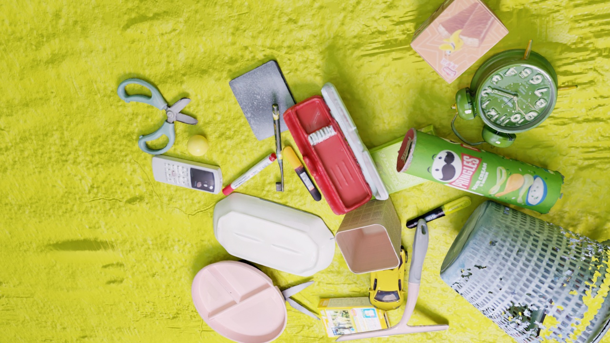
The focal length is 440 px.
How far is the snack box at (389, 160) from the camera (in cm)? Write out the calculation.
Opposite edges: (370, 154), (434, 128)
True span across the line of sight ~ 11.6 cm
Apparent span = sqrt((434 - 370)**2 + (154 - 128)**2) = 69 px
Depth = focal length * true span / apparent span = 440 * 11.6 / 69 = 74.0 cm
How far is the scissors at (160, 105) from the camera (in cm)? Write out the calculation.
Opposite edges: (133, 78), (163, 153)
True span across the line of sight ~ 15.7 cm
Apparent span = sqrt((163 - 133)**2 + (153 - 78)**2) = 81 px
Depth = focal length * true span / apparent span = 440 * 15.7 / 81 = 85.3 cm
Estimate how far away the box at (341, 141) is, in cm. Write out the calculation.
Opposite edges: (307, 98), (360, 205)
True span across the line of sight ~ 19.0 cm
Apparent span = sqrt((360 - 307)**2 + (205 - 98)**2) = 119 px
Depth = focal length * true span / apparent span = 440 * 19.0 / 119 = 70.3 cm
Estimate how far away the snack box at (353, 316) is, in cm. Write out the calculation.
Opposite edges: (323, 322), (385, 311)
True span across the line of sight ~ 13.3 cm
Apparent span = sqrt((385 - 323)**2 + (322 - 311)**2) = 63 px
Depth = focal length * true span / apparent span = 440 * 13.3 / 63 = 92.9 cm
